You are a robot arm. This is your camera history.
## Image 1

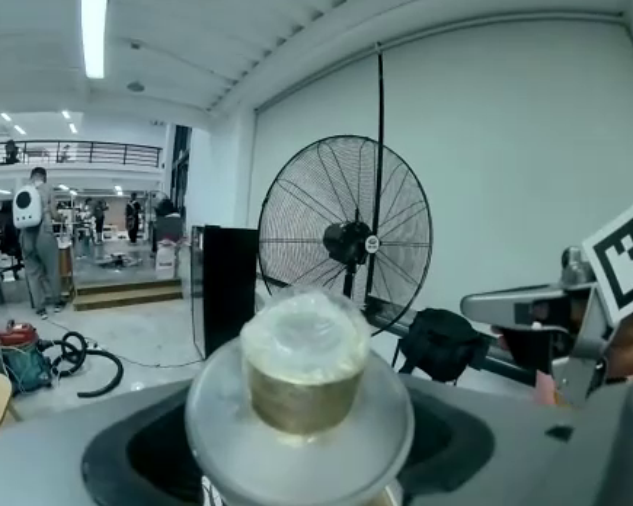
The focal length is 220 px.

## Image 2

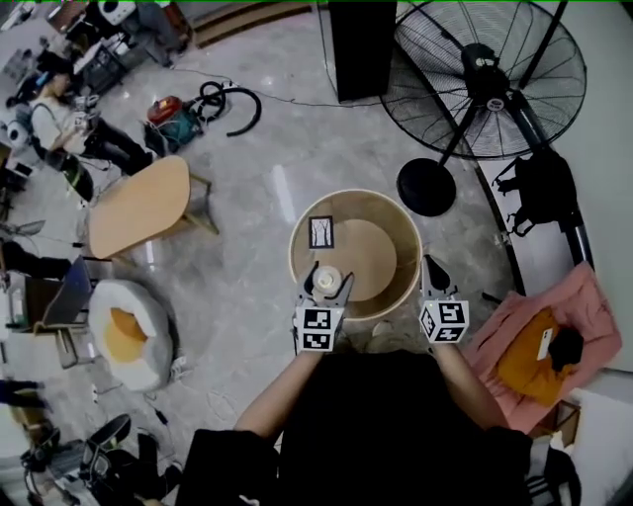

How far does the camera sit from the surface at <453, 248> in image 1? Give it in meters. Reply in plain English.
Looks like 1.24 m.
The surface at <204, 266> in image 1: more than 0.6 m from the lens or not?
Yep
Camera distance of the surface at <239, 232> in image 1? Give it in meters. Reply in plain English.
About 1.46 m from the camera.
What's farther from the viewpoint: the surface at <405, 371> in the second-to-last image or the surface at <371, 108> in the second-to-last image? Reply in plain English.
The more distant is the surface at <371, 108> in the second-to-last image.
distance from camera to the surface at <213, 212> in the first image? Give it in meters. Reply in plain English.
Looks like 3.12 m.
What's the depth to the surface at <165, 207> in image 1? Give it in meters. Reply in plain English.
Somewhere near 5.18 m.
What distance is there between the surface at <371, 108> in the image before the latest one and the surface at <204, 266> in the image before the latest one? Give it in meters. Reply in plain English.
I get 1.69 m.
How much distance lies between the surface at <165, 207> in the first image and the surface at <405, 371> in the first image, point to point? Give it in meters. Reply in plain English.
It's about 6.47 m.
